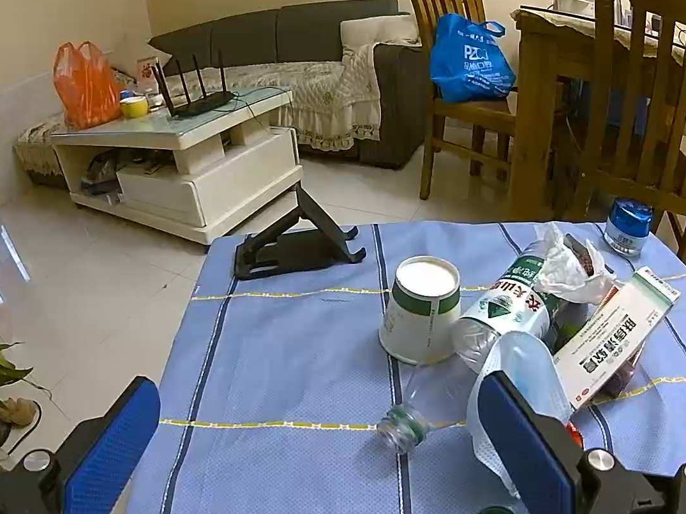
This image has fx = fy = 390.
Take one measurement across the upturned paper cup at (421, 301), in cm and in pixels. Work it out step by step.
Real span ≈ 9.2 cm
Opposite edges: (413, 365), (428, 256)
Span in pixels = √((428 - 413)² + (365 - 256)²) = 110 px
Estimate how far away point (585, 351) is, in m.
0.24
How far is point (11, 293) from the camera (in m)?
1.30
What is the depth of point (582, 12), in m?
1.09
